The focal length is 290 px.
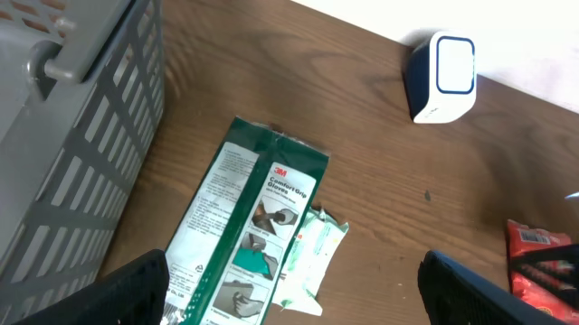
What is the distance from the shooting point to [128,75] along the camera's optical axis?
0.192 m

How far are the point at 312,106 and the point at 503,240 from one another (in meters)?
0.381

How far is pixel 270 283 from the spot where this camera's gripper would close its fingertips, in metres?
0.255

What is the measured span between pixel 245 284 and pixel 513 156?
20.49 inches

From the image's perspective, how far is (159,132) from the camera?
0.372 metres

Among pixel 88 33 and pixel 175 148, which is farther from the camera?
pixel 175 148

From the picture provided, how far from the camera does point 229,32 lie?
1.439 ft

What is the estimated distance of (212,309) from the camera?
314 mm

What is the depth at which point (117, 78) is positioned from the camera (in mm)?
179

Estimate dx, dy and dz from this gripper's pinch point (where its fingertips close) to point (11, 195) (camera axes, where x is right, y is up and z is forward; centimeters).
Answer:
(-12.3, 1.9, 3.3)

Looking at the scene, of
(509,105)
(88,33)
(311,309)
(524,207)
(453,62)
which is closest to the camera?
(88,33)

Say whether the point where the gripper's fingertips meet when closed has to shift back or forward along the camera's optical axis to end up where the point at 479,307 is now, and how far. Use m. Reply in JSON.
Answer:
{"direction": "back", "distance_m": 0.029}

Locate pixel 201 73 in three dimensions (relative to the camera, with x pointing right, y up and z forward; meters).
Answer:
(-0.126, 0.125, 0.409)

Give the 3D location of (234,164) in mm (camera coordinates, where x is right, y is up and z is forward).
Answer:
(-72, -2, 372)

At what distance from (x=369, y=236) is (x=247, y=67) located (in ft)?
0.988

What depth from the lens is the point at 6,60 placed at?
323 millimetres

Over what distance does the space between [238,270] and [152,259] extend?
254 mm

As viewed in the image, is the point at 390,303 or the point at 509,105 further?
the point at 509,105

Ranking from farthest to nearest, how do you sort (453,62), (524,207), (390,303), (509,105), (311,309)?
(509,105) > (524,207) > (453,62) > (390,303) > (311,309)

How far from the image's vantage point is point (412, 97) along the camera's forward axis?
0.481 m

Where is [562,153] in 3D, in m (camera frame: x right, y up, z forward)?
(0.528, 0.020, 0.568)

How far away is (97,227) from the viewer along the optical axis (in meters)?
0.252

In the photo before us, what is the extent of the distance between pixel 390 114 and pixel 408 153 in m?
0.071

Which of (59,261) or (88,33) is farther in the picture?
(59,261)

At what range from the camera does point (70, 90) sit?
0.141 metres

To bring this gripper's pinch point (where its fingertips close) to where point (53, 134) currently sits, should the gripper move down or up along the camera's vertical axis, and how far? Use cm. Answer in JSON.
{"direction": "up", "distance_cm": 4.7}

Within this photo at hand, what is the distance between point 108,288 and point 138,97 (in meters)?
0.201
